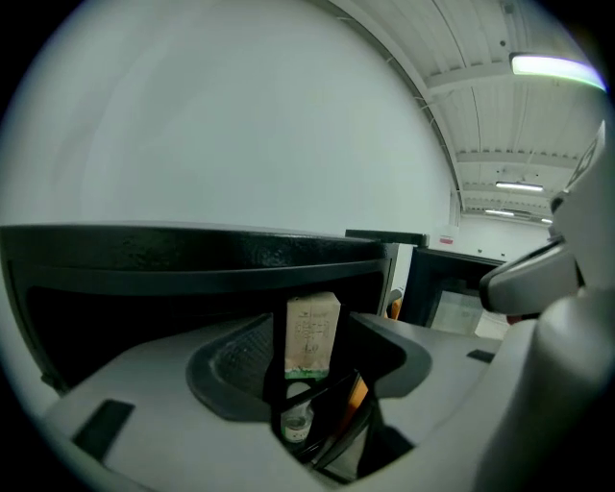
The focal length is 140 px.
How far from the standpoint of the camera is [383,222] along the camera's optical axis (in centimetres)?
78.0

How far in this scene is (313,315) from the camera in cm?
13.9

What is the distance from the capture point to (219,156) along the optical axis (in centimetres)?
31.1

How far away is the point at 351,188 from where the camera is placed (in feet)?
1.952

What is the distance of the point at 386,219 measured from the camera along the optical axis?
2.609 feet

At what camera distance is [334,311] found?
0.474 ft

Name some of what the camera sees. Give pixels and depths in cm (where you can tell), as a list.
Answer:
- beige carton [311,335]: 14.0 cm
- small clear bottle [295,421]

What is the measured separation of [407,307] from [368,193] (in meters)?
0.646

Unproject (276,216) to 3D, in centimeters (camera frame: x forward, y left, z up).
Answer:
(43.3, 10.7, 8.7)

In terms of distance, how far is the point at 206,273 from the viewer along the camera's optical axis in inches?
2.47

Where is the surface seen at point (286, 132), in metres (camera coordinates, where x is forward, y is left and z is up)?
(0.400, 0.079, 0.369)

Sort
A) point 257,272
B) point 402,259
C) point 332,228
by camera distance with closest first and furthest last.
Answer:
1. point 257,272
2. point 332,228
3. point 402,259

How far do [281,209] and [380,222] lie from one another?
57.1 cm

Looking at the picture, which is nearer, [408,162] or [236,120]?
[236,120]

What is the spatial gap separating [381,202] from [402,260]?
55.5cm

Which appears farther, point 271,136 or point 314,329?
point 271,136

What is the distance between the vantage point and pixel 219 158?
1.025ft

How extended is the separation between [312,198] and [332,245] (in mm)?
420
